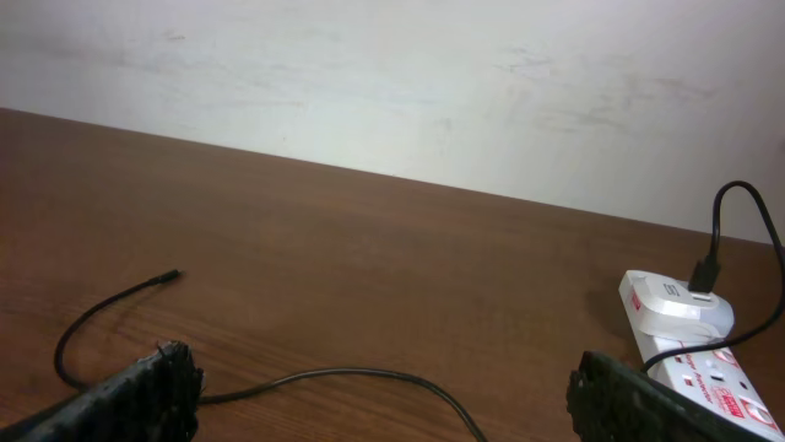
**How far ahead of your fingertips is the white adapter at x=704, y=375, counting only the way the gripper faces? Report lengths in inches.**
5.9 inches

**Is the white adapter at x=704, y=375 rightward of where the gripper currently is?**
yes

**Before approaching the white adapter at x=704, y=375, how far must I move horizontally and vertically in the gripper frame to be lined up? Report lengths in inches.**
9.2 inches right, 6.1 inches down

